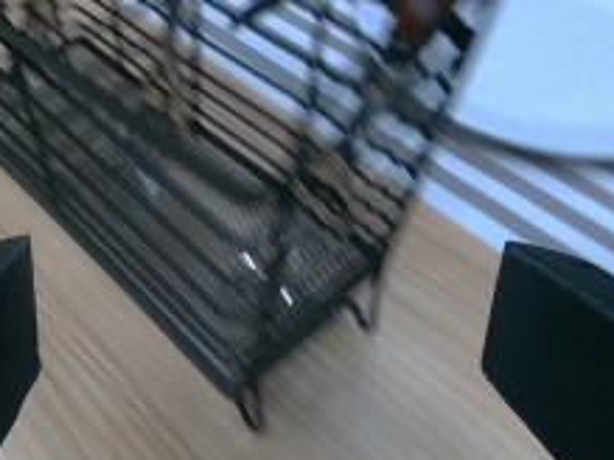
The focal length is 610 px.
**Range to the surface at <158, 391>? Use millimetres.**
Roughly 225 mm from the viewpoint.

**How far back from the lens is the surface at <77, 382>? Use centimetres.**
Estimated at 22 cm.

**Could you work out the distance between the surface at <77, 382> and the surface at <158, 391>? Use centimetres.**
3 cm

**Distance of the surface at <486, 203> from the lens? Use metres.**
Estimated at 0.30 m.

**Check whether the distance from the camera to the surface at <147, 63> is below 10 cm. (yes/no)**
no

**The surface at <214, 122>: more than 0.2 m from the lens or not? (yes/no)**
yes

